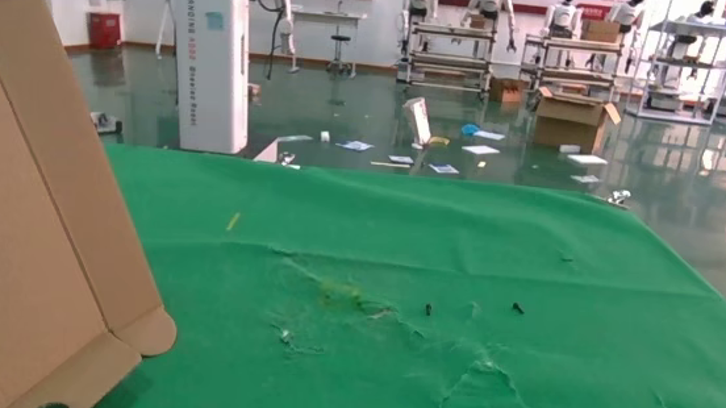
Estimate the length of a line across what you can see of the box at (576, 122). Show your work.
Actual size: about 54.3 cm
Opposite edges: (537, 115), (603, 128)
Size in the image = sqrt((603 - 537)^2 + (128 - 115)^2) = 67 px
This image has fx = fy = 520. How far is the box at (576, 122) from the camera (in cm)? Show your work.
Depth = focal length * actual size / size in the image = 520 * 54.3 / 67 = 421.4 cm
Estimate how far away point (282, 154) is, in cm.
353.5
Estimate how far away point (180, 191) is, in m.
0.701
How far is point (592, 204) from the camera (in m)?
0.782
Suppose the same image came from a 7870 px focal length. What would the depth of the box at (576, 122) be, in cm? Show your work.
Depth = focal length * actual size / size in the image = 7870 * 54.3 / 67 = 6378.2 cm
